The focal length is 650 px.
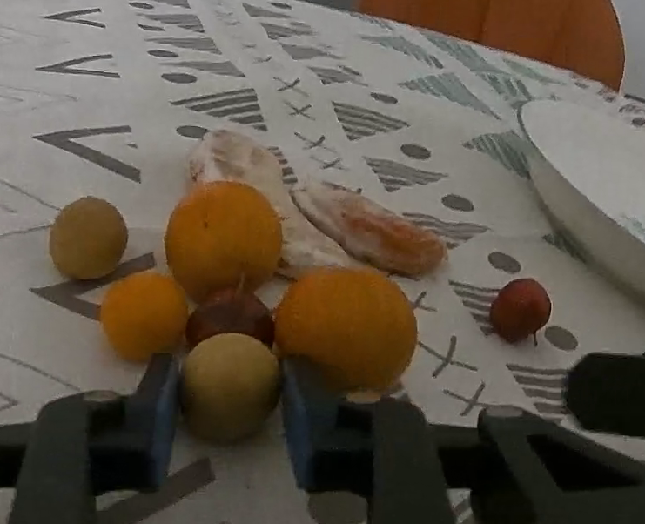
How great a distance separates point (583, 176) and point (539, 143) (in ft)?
0.19

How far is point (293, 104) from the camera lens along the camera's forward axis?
0.34 m

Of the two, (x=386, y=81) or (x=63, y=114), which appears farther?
(x=386, y=81)

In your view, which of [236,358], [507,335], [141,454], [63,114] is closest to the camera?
[141,454]

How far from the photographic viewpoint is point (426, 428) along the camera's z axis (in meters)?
0.10

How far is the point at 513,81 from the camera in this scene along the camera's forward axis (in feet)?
1.74

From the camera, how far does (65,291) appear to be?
0.624 ft

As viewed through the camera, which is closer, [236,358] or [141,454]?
[141,454]

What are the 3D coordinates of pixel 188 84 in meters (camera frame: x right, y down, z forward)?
(-0.068, -0.091, 0.321)

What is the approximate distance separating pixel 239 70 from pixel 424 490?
32.1 cm

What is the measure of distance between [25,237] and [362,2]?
0.64 metres

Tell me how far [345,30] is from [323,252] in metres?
0.33

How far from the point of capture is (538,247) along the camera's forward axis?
31.2 cm

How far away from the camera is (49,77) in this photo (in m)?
0.30

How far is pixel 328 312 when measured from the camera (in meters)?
0.18

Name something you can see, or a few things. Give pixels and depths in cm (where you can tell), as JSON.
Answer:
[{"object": "dark red fruit", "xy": [231, 317]}, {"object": "small yellow-green fruit", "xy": [231, 387], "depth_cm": 14.4}]

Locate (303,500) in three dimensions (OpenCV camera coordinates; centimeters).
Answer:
(-0.4, 6.2, 16.2)

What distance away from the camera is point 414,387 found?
0.694ft
